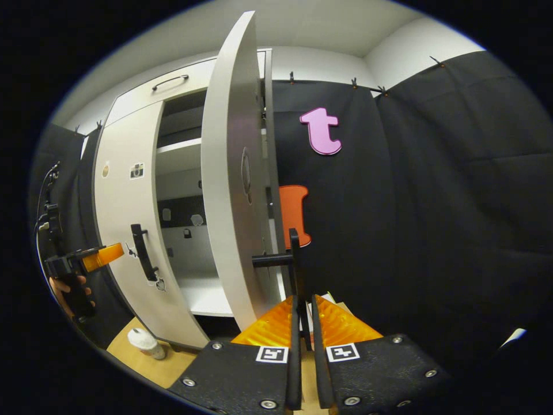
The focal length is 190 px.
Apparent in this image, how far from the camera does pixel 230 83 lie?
0.07 meters

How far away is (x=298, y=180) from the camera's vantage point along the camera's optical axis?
811mm

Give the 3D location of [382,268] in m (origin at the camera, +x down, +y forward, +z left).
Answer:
(0.377, 0.831, -0.566)

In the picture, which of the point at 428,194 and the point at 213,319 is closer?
the point at 213,319

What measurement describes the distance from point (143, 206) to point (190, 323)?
35.9 cm

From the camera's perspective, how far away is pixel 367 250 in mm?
832

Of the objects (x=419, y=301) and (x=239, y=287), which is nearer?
(x=239, y=287)

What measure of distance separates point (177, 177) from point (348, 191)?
0.73 m

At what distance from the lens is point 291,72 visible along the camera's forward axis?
2.827ft

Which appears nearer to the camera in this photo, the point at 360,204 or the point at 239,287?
the point at 239,287

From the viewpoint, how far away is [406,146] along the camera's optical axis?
0.79m

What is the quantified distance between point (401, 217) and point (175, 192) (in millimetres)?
1085

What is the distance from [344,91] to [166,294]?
133.4 cm

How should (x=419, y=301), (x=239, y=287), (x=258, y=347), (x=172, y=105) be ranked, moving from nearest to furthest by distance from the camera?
(x=258, y=347) → (x=239, y=287) → (x=172, y=105) → (x=419, y=301)

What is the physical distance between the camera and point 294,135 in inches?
32.18

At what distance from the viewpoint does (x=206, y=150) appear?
0.239 feet

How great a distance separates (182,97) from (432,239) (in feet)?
3.93

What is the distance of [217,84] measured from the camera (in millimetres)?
69

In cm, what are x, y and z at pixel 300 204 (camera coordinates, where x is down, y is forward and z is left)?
(-1.3, 78.5, -10.2)

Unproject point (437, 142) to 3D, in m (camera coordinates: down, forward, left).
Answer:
(-0.395, 0.618, -0.808)

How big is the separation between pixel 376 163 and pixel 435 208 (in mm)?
421

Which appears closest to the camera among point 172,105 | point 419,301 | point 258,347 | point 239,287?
point 258,347

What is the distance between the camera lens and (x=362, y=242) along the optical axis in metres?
0.83
